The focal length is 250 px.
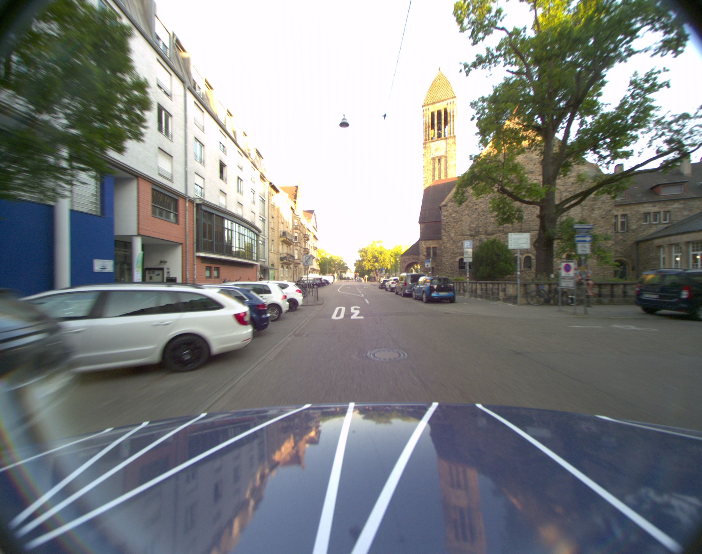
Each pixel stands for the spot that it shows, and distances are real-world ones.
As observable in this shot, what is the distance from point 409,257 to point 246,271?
1562 inches

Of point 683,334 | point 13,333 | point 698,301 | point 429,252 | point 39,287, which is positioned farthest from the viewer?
point 429,252

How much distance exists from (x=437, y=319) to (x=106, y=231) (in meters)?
16.6

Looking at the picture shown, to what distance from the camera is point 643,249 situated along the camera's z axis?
24829 millimetres

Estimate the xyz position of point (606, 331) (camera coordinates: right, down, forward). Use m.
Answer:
(7.53, 1.52, 7.31)

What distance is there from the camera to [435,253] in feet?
113

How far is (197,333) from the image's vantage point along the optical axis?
414cm

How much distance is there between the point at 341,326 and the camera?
8909 mm

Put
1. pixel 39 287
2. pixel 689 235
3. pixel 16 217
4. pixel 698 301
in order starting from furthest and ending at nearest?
1. pixel 689 235
2. pixel 39 287
3. pixel 16 217
4. pixel 698 301

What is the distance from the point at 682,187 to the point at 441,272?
24.2m

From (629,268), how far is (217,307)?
38.4 m

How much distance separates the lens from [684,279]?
8.60 m

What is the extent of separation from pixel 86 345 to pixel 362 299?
16464 millimetres

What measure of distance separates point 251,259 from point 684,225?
4104 centimetres

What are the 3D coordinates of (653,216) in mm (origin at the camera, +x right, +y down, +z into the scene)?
(34885, -7297, 28569)

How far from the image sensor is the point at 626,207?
85.5 ft

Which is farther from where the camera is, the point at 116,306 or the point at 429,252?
the point at 429,252

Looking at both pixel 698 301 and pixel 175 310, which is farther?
pixel 698 301

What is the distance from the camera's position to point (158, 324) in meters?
3.91

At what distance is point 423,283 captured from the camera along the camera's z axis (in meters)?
15.0

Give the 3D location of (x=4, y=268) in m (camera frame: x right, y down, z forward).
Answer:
(-13.10, -0.41, 9.27)

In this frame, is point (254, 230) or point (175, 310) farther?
point (254, 230)

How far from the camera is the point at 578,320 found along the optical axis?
30.3ft
